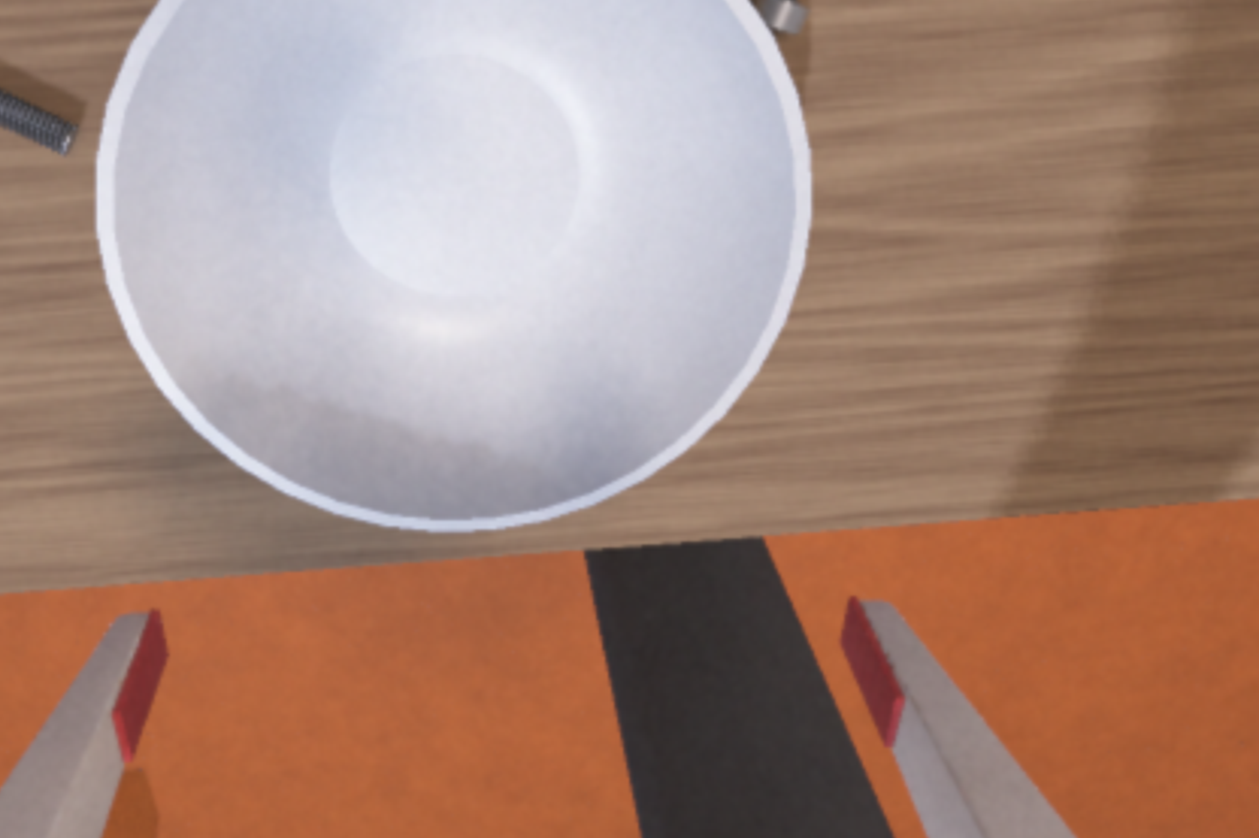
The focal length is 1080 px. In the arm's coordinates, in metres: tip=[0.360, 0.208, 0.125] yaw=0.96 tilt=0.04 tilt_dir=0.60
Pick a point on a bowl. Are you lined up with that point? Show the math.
Bowl: pixel (452, 192)
Spot straight below the gripper: (463, 171)
Gap right in the image: about -0.002 m
Gap up in the image: about -0.005 m
Image right, in the arm's axes = (cos(yaw), sin(yaw)) = (cos(0.96), sin(0.96)) = (0.574, 0.819)
Image up, in the arm's axes = (-sin(yaw), cos(yaw)) = (-0.819, 0.574)
Move = gap right * image right + gap up * image up = -0.002 * (0.574, 0.819) + (-0.005) * (-0.819, 0.574) = (0.003, -0.005) m
Target = tip + move = (0.360, 0.208) + (0.003, -0.005) = (0.363, 0.203) m
Length of the move = sqrt(0.003^2 + (-0.005)^2) = 0.006 m
Lined up (within 0.02 m)? 0.006 < 0.02, so yes
